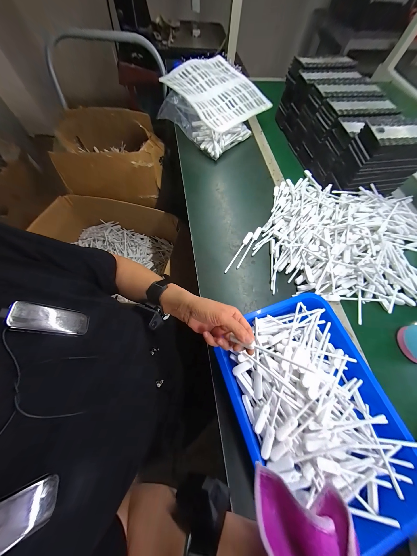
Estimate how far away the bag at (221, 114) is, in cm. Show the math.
Edge pixels: (165, 74), (248, 137)
Physical span ≈ 38.7 cm
Span in pixels = √((248 − 165)² + (137 − 74)²) = 104 px
Focal length ≈ 180 px
Distance from the camera = focal length × physical span ÷ span in pixels = 180 × 38.7 ÷ 104 = 67.0 cm
